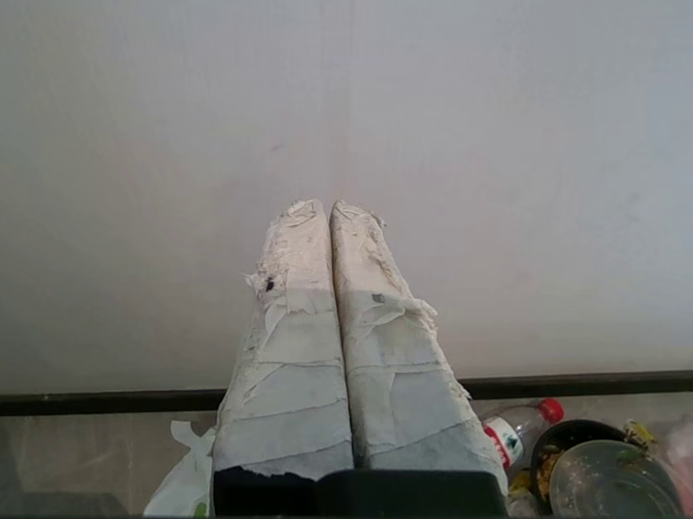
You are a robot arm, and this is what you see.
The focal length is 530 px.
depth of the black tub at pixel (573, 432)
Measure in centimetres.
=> 74.7 centimeters.
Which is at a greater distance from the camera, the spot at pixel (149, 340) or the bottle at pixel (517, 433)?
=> The bottle at pixel (517, 433).
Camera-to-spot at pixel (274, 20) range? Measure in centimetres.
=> 38.1 centimeters.
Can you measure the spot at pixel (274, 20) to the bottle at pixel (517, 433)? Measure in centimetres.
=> 62.7 centimeters.
